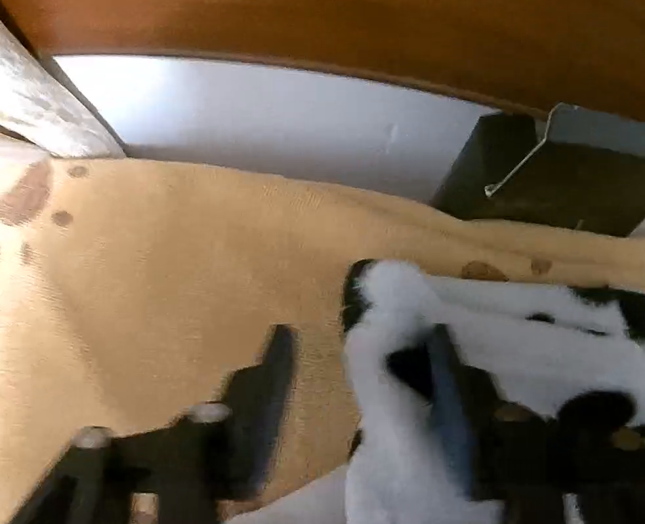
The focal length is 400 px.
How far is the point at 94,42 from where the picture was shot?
117 mm

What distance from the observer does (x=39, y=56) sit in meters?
0.117

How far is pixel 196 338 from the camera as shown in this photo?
131 mm

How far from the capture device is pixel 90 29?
0.110 m

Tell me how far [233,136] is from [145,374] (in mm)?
102

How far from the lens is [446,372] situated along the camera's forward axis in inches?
3.76

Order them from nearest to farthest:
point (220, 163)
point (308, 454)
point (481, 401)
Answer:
point (481, 401) → point (308, 454) → point (220, 163)

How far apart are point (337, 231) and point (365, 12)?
0.078m

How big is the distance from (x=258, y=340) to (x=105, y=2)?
4.97 inches

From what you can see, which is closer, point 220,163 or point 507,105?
point 507,105

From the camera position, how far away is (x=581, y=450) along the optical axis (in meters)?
0.061

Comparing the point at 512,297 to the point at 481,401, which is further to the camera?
the point at 512,297

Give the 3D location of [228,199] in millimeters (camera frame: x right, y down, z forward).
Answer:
(-37, -24, 152)

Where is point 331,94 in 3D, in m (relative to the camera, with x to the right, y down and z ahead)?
(0.002, -0.059, 0.134)

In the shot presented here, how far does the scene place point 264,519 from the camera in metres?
0.103

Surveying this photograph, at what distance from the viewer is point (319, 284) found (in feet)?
0.459

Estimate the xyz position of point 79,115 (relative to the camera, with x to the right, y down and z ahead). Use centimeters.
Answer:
(-10.7, -6.0, 14.3)

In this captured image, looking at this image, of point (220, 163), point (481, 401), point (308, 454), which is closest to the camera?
point (481, 401)

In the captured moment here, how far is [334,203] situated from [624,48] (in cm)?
11.8

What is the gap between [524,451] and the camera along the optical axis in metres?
0.065

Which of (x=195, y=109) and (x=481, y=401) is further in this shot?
(x=195, y=109)

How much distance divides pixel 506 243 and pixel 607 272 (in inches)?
1.88

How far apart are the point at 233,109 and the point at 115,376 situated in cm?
10.9
